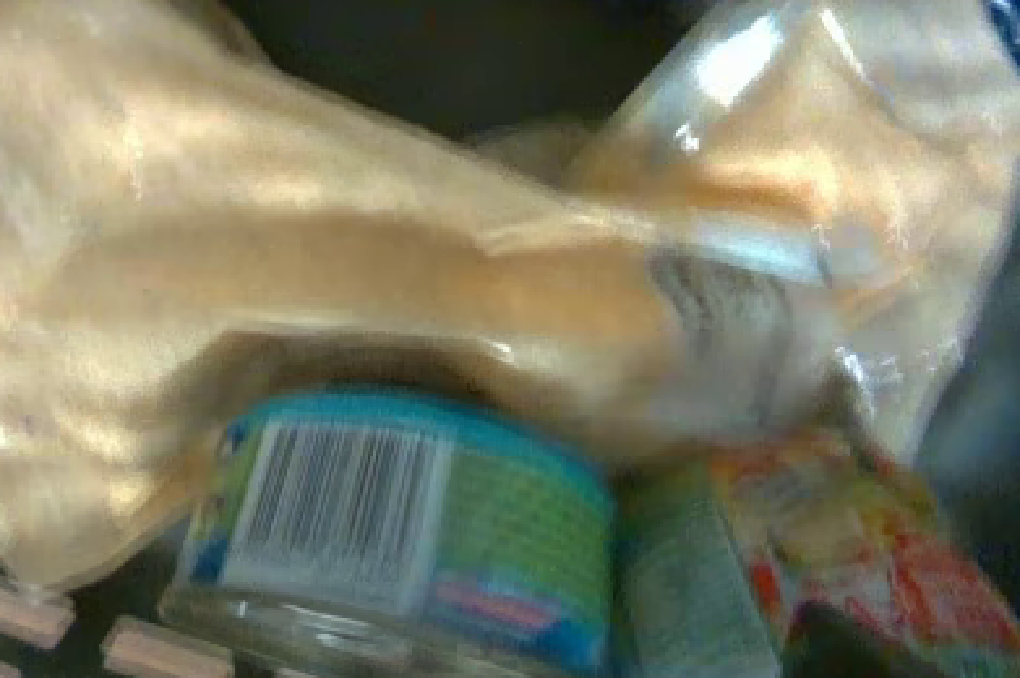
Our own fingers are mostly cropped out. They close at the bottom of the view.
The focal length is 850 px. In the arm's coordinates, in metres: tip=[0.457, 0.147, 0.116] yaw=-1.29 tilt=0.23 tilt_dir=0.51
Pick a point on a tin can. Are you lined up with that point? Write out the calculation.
Tin can: pixel (395, 543)
Going straight down, the gripper lands at: (397, 535)
Error right in the image ≈ -0.001 m
Error up in the image ≈ -0.002 m
Image right, in the arm's axes = (cos(yaw), sin(yaw)) = (cos(-1.29), sin(-1.29)) = (0.277, -0.961)
Image up, in the arm's axes = (-sin(yaw), cos(yaw)) = (0.961, 0.277)
Move = error right · image right + error up · image up = -0.001 · (0.277, -0.961) + (-0.002) · (0.961, 0.277) = (-0.002, 0.000) m
Goal = tip + move = (0.457, 0.147) + (-0.002, 0.000) = (0.455, 0.147) m
Length of the move = √((-0.002)² + 0.000²) = 0.002 m
Lined up (within 0.02 m)? 0.002 < 0.02, so yes
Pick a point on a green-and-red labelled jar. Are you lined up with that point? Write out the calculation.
Green-and-red labelled jar: pixel (786, 590)
Going straight down, the gripper lands at: (397, 535)
Error right in the image ≈ 0.059 m
Error up in the image ≈ -0.010 m
Image right, in the arm's axes = (cos(yaw), sin(yaw)) = (cos(-1.29), sin(-1.29)) = (0.277, -0.961)
Image up, in the arm's axes = (-sin(yaw), cos(yaw)) = (0.961, 0.277)
Move = error right · image right + error up · image up = 0.059 · (0.277, -0.961) + (-0.010) · (0.961, 0.277) = (0.007, -0.059) m
Goal = tip + move = (0.457, 0.147) + (0.007, -0.059) = (0.464, 0.088) m
Length of the move = √(0.007² + (-0.059)²) = 0.059 m
Lined up (within 0.02 m)? 0.059 ≥ 0.02, so no
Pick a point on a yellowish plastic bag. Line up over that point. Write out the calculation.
Yellowish plastic bag: pixel (212, 264)
Going straight down, the gripper lands at: (397, 535)
Error right in the image ≈ -0.032 m
Error up in the image ≈ 0.036 m
Image right, in the arm's axes = (cos(yaw), sin(yaw)) = (cos(-1.29), sin(-1.29)) = (0.277, -0.961)
Image up, in the arm's axes = (-sin(yaw), cos(yaw)) = (0.961, 0.277)
Move = error right · image right + error up · image up = -0.032 · (0.277, -0.961) + 0.036 · (0.961, 0.277) = (0.026, 0.041) m
Goal = tip + move = (0.457, 0.147) + (0.026, 0.041) = (0.483, 0.188) m
Length of the move = √(0.026² + 0.041²) = 0.049 m
Lined up to begin with (within 0.02 m)? 0.049 ≥ 0.02, so no
